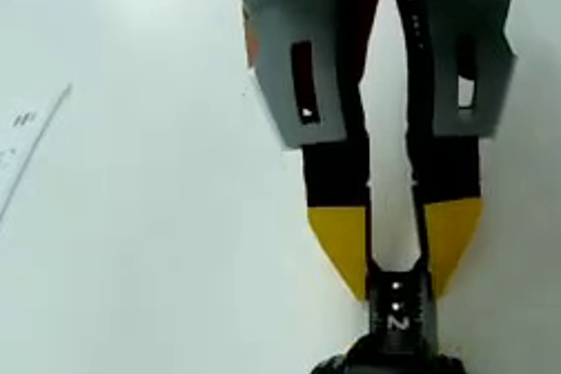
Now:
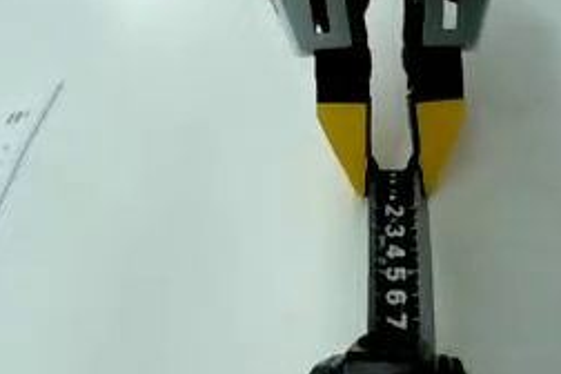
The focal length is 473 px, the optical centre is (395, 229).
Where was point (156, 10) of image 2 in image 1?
[162, 15]
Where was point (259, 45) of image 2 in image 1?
hidden
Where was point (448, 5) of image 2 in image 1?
moved
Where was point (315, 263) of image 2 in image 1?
[317, 265]
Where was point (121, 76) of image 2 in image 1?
[126, 80]
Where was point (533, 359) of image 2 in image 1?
[533, 360]
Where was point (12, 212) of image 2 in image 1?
[17, 214]
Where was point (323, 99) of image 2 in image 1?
moved
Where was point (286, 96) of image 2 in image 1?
hidden
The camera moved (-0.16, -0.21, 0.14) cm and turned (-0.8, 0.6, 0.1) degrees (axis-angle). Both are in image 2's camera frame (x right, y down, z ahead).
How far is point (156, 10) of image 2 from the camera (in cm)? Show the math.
Same point in image 1: (162, 15)
Lens distortion: too large to triangulate
Depth ≈ 34.9 cm
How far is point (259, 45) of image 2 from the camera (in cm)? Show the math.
Same point in image 1: hidden, so can't triangulate
Depth ≈ 30.1 cm
